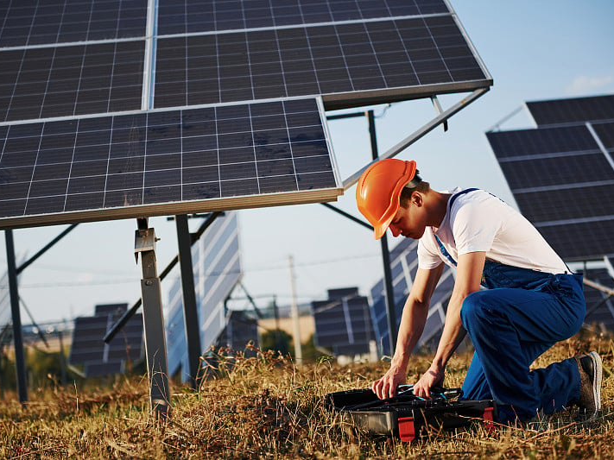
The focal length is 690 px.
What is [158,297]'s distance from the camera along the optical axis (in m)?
4.66

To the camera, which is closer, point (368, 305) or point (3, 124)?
point (3, 124)

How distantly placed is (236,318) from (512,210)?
1121cm

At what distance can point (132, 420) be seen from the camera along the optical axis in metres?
4.16

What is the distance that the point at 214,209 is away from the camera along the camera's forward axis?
4640 mm

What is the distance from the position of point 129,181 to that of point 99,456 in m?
2.05

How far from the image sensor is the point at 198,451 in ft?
10.3

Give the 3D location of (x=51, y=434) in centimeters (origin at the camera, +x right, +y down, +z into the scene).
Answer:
(-168, 134, 453)

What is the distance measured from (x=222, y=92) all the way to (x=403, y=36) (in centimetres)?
196

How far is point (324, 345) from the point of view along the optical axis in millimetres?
17110

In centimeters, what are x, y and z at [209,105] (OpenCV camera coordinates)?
(-79, -100, 557)

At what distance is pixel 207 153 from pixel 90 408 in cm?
310

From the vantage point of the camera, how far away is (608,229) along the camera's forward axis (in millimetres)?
12003

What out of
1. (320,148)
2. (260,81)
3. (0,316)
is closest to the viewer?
(320,148)

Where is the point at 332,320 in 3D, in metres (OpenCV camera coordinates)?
(0.63, 2.29, 17.44)

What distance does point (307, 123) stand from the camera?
5.31 m

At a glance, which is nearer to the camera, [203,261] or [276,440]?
[276,440]

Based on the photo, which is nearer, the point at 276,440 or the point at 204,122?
the point at 276,440

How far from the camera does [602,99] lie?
15489mm

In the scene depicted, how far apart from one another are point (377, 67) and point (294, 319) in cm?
1293

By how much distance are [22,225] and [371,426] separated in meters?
2.68

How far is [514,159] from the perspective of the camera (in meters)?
13.2

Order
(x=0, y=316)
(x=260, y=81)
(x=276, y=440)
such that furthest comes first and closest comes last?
(x=0, y=316), (x=260, y=81), (x=276, y=440)
